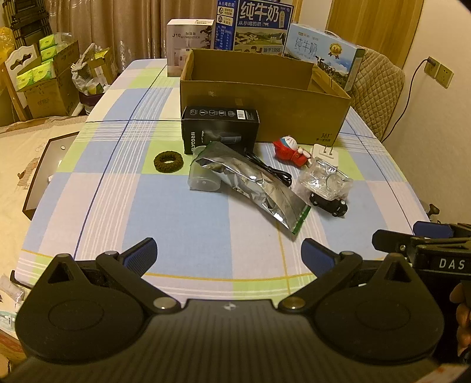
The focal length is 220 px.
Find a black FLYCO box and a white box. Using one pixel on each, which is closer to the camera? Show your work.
Black FLYCO box: pixel (234, 127), depth ≈ 35.7 cm
White box: pixel (185, 34), depth ≈ 51.2 cm
Comparison: 35.7 < 51.2
Answer: black FLYCO box
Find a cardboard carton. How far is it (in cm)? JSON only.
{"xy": [295, 99], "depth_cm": 36.5}
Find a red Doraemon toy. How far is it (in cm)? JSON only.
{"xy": [287, 149], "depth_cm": 38.3}
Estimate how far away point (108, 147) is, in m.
0.391
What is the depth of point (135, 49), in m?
1.365
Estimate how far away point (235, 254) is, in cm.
27.9
